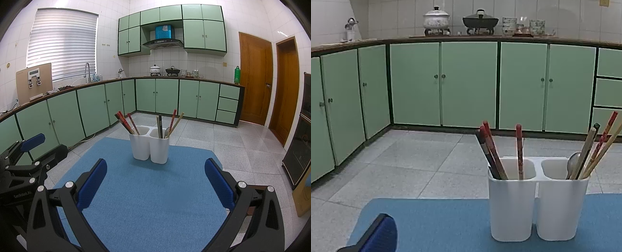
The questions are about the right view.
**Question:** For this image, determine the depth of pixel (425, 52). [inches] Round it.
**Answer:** 90 inches

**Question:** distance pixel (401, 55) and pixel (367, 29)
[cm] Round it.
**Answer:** 86 centimetres

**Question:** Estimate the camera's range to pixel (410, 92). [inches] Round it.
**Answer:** 95 inches

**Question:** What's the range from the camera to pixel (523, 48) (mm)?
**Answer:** 2084 millimetres

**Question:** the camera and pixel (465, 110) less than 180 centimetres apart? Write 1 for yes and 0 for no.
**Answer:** 0

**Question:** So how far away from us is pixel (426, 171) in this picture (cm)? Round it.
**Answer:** 180 centimetres

